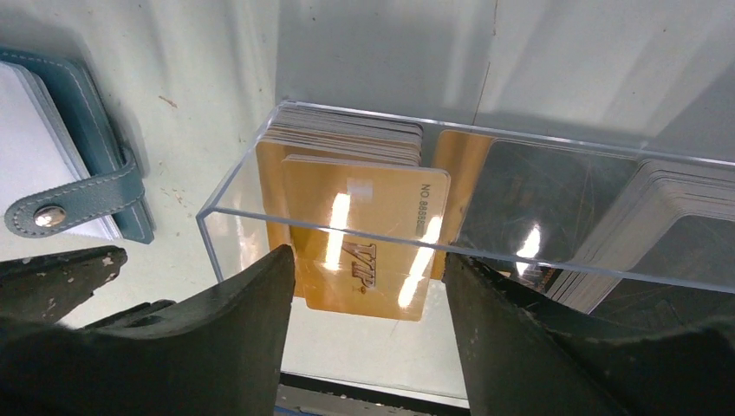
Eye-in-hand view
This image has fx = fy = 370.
Is the spot at pixel [289, 332] nearer to the point the photo was taken from than the spot at pixel [523, 295]?
no
What's the z-distance of the spot at pixel [415, 52] from the camera?
Looks like 123mm.
Is the spot at pixel [544, 35] nearer the camera than the spot at pixel [339, 99] is?
yes
